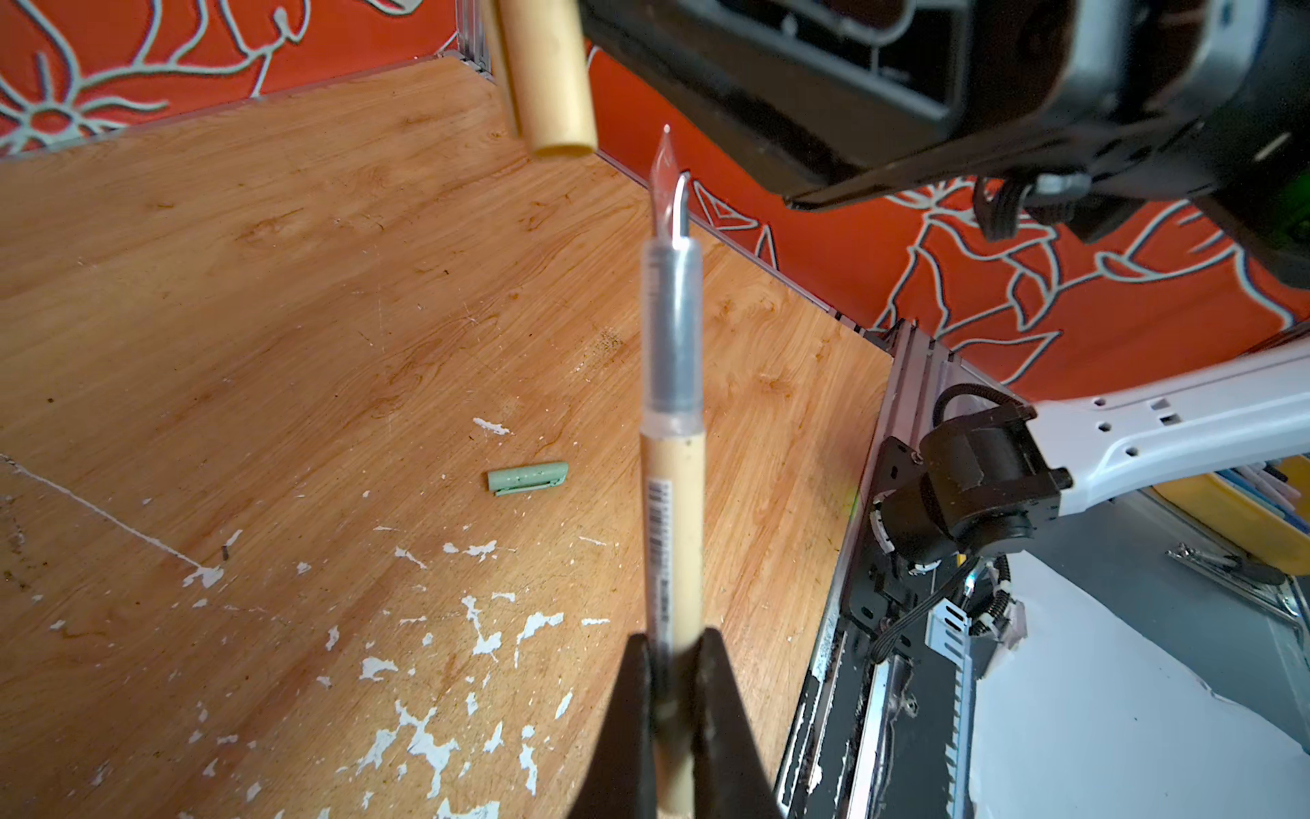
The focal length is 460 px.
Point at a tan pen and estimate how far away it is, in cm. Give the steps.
Pixel: (671, 192)
Edges: (643, 470), (704, 470)
Size in pixels = 704 - 643 = 61 px
True size ~ 1.1 cm
Distance = focal length * true size / size in pixels = 460 * 1.1 / 61 = 8.3 cm
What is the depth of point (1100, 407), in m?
0.299
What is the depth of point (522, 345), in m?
0.413
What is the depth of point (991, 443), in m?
0.322
